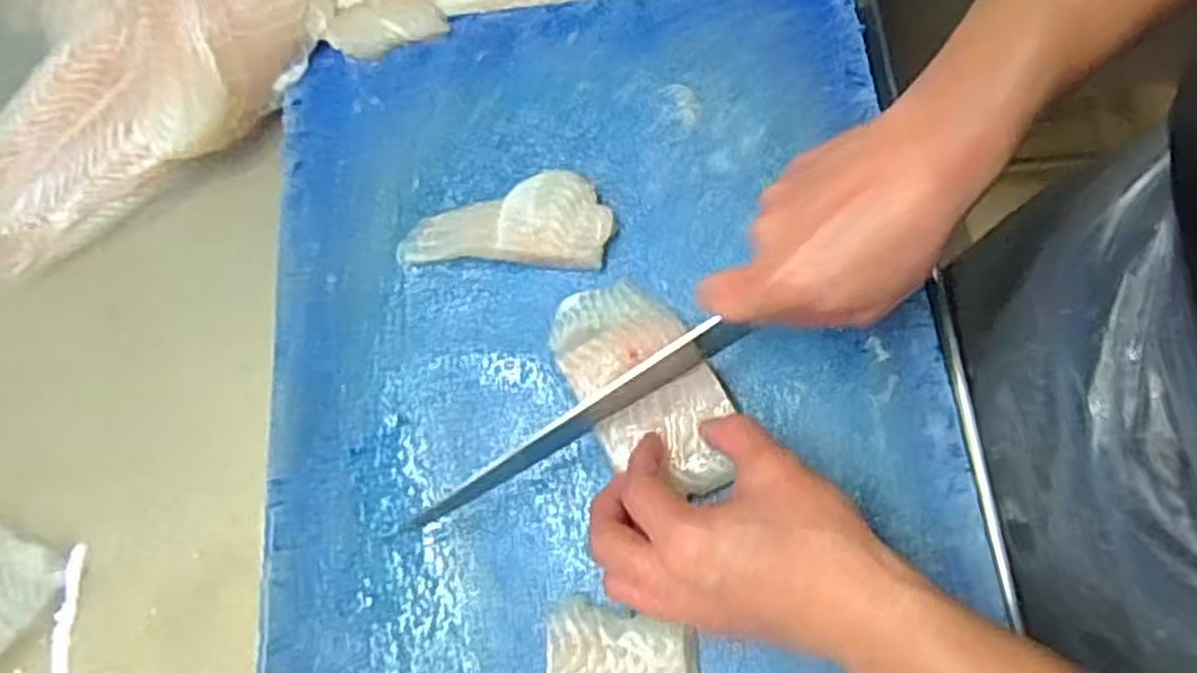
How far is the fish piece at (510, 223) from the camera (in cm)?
49.2
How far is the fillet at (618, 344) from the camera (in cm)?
45.4
